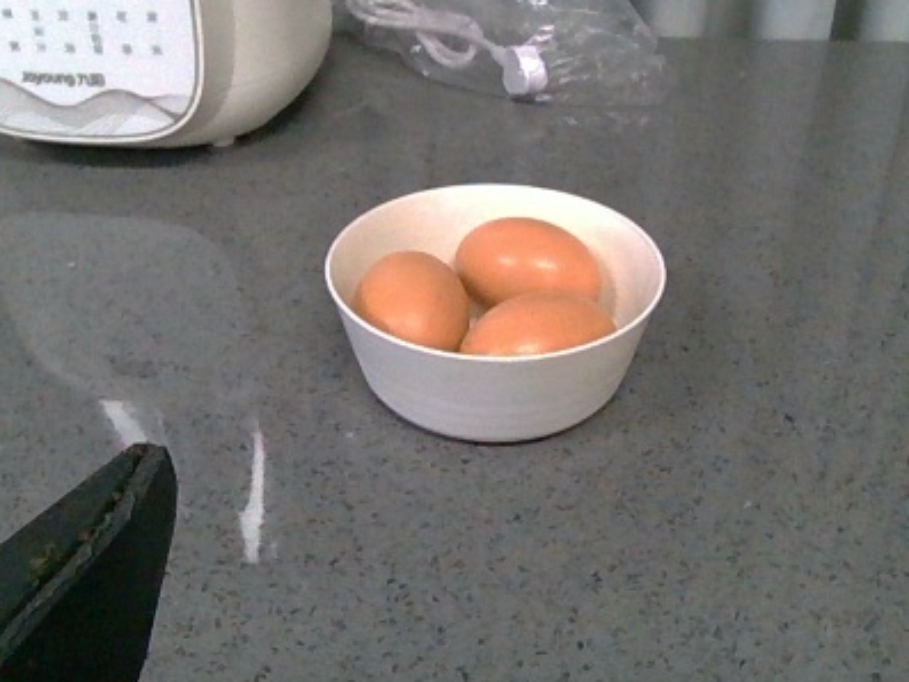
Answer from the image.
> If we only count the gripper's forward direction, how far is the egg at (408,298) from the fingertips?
About 18.9 centimetres.
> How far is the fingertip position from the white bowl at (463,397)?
About 18.7 centimetres.
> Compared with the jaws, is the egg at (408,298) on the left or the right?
Left.
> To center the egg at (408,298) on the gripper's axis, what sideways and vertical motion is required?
Left 2.4 centimetres, down 9.7 centimetres.
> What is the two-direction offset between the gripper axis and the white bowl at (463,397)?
Left 0.5 centimetres, down 10.9 centimetres.
